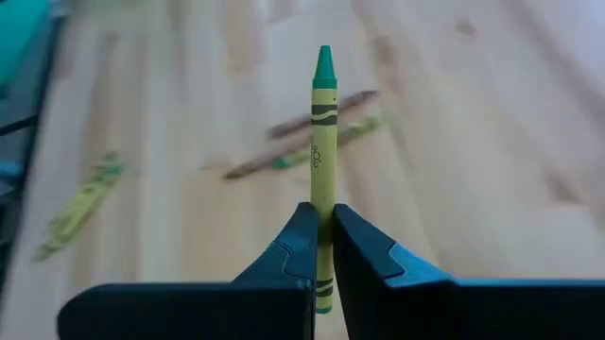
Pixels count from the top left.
The vector from the point at (38, 150) to the green crayon at (322, 132) has a length of thirty-nine centimetres.
The vector from the point at (346, 291) to the point at (453, 221) has a length of fourteen centimetres.
The vector from the point at (103, 235) to the point at (589, 35) has a length of forty-one centimetres.
The vector from the point at (102, 118) to the point at (360, 293) has a length of thirty-five centimetres.
